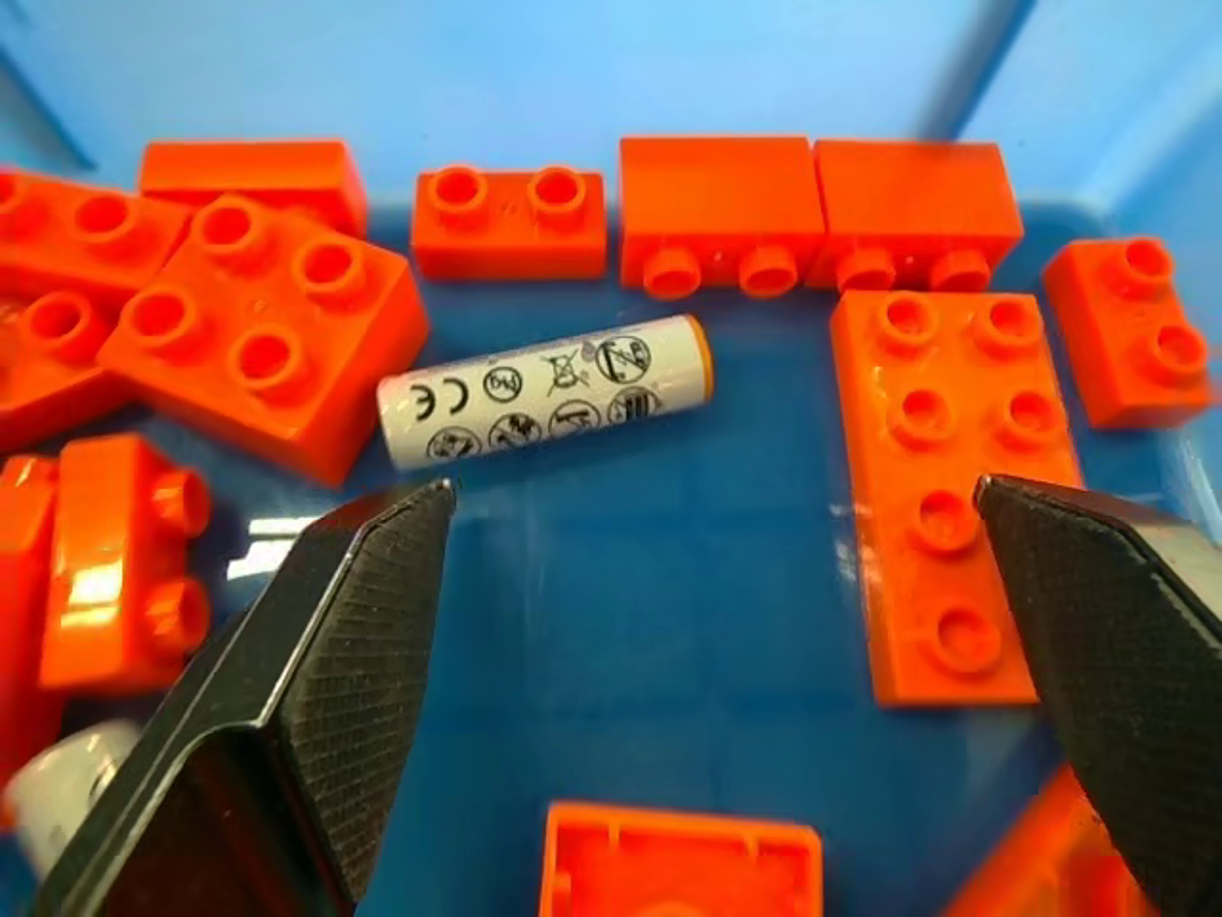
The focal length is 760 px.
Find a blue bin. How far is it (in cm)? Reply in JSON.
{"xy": [652, 635], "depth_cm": 10.7}
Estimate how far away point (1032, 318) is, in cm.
11.4
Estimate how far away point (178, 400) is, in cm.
10.0
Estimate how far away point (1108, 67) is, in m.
0.113
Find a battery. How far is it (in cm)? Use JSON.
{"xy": [600, 381], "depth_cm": 10.9}
